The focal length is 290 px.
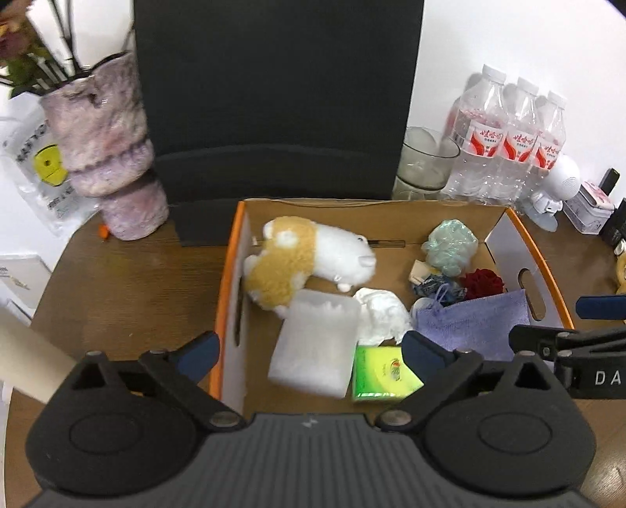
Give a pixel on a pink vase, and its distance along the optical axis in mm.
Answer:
(106, 156), 245 mm

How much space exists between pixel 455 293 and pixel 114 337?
1.230 feet

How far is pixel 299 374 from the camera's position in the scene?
21.5cm

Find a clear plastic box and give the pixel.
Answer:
(317, 348)

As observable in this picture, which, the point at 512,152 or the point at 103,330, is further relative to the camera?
the point at 512,152

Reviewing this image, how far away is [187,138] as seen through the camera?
0.252 metres

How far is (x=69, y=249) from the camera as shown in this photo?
348 mm

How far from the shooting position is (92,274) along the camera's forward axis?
1.048 ft

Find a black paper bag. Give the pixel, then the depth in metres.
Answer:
[274,98], 0.231 metres

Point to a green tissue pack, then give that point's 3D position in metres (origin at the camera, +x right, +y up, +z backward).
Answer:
(382, 375), at (0.060, -0.097, -0.231)

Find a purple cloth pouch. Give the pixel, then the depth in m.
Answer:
(473, 328), 0.252 m

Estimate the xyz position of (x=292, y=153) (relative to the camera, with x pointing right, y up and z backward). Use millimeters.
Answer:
(-18, 107, -273)

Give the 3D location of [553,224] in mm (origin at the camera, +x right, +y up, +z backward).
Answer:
(445, 70, -398)

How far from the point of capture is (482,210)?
312 mm

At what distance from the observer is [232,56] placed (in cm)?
19.8

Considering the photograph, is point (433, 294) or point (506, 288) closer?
point (433, 294)

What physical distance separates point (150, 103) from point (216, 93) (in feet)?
0.221

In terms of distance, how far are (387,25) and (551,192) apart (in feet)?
1.323

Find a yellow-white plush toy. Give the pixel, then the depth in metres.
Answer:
[309, 258], 0.284 metres

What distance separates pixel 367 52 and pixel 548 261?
40.2 centimetres

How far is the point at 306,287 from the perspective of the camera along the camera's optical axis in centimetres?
31.1

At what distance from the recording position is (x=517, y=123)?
0.294 metres

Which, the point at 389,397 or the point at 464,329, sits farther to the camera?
the point at 464,329
